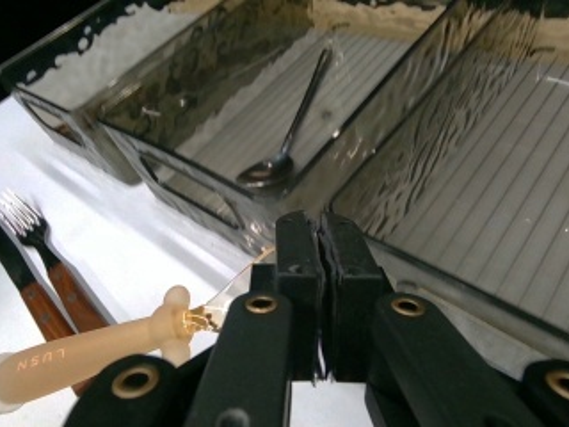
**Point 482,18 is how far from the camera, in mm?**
about 258 millimetres

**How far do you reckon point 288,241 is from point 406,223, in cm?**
about 15.3 centimetres

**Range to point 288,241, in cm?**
about 8.8 centimetres

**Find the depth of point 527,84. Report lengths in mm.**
about 274 millimetres

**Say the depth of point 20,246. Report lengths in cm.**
about 29.6 centimetres

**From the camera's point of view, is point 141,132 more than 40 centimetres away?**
no

